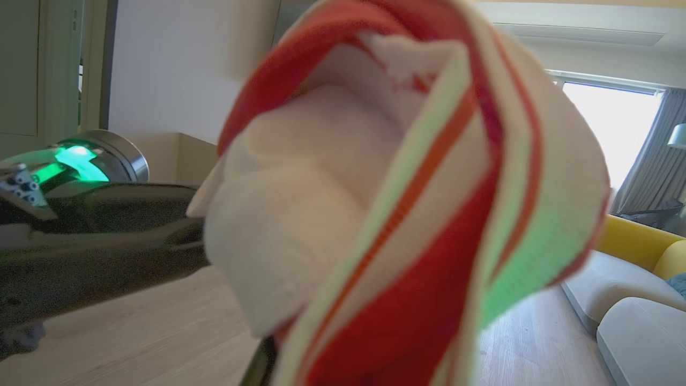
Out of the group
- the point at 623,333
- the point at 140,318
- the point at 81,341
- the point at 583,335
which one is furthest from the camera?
the point at 583,335

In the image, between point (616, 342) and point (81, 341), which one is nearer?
point (81, 341)

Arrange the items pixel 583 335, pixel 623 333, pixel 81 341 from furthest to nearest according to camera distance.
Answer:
pixel 583 335 → pixel 623 333 → pixel 81 341

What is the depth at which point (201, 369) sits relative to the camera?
0.677m

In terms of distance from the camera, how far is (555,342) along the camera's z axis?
119.9cm

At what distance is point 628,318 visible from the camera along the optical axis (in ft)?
3.415

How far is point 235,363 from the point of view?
719mm

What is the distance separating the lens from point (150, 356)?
0.672 meters

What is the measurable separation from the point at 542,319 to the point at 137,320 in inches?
71.17

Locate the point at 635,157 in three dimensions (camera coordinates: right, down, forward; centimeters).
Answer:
(285.3, -34.3, 247.1)

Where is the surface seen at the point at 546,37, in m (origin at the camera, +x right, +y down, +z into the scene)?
(2.081, -1.585, 2.629)

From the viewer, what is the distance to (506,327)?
4.051ft

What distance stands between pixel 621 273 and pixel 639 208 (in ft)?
5.196

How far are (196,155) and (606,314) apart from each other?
210.5cm

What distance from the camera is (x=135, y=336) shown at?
0.714 m

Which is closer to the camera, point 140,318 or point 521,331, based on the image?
point 140,318

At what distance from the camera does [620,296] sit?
1218 millimetres

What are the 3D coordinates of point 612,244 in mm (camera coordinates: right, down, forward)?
(2041, 395, 1937)

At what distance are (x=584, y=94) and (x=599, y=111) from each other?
232mm

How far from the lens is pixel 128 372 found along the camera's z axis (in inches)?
24.27

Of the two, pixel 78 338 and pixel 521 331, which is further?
pixel 521 331

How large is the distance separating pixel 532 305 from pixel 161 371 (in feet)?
5.933

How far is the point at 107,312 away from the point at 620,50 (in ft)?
13.315
